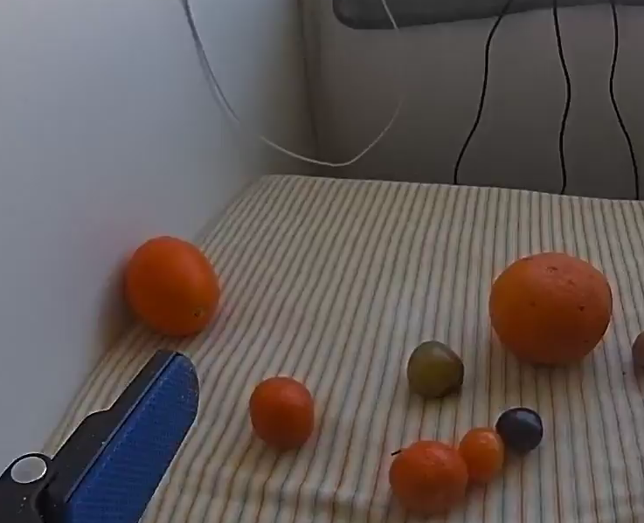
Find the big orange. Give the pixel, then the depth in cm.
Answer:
(551, 307), 27.1 cm

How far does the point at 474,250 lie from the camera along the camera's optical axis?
396 mm

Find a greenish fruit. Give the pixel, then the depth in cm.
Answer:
[436, 368], 28.8 cm

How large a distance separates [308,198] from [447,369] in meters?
0.246

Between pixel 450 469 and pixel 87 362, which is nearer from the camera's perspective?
pixel 450 469

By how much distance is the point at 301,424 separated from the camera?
0.889 feet

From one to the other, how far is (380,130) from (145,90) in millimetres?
330

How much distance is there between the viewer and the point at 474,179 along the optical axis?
2.005 ft

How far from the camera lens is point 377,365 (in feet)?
1.057

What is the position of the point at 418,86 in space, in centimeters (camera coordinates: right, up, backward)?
(10.7, 19.8, -57.6)

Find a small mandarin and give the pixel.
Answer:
[280,412]

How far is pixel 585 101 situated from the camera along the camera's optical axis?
517mm

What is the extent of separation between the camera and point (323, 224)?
45.5cm

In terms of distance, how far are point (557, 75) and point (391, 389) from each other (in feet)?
1.317

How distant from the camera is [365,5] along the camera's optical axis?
547mm

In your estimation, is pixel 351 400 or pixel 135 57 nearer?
pixel 351 400

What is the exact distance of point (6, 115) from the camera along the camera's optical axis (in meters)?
0.255

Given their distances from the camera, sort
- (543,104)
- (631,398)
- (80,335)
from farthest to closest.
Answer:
(543,104)
(80,335)
(631,398)

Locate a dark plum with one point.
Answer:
(519, 430)

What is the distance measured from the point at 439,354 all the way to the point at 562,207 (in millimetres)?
216

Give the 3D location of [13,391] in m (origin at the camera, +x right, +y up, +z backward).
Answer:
(-0.188, -0.082, -0.278)
